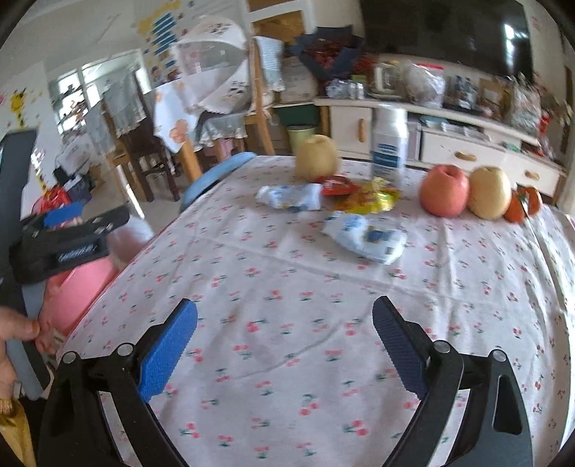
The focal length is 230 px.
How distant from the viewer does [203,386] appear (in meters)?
0.15

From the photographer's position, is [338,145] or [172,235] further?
[338,145]

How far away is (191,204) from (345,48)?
3.977 feet

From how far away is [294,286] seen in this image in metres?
0.23

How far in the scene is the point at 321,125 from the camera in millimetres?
1361

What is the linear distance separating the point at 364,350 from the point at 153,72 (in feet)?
9.58

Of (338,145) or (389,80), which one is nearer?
(389,80)

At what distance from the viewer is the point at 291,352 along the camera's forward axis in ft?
0.56

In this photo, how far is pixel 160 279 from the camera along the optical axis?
10.11 inches

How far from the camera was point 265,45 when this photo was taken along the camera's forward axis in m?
0.98

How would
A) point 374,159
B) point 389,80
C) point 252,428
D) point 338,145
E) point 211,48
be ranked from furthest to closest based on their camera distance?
point 338,145 > point 389,80 > point 211,48 > point 374,159 > point 252,428

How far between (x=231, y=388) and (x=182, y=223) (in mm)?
271

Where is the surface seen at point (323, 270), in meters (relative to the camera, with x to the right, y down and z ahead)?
(0.037, 0.039, 0.235)

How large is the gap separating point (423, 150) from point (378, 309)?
50.68 inches

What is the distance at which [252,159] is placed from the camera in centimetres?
51.1

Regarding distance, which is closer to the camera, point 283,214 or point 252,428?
point 252,428

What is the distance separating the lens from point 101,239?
0.380 ft

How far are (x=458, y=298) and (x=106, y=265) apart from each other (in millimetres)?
487

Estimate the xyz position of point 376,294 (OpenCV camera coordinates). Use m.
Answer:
(0.085, 0.058, 0.202)

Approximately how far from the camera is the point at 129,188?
5.891 ft

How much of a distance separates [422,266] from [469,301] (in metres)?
0.07

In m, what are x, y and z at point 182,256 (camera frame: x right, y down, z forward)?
(-0.141, 0.030, 0.286)

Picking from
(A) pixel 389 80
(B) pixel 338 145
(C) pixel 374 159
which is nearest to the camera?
(C) pixel 374 159
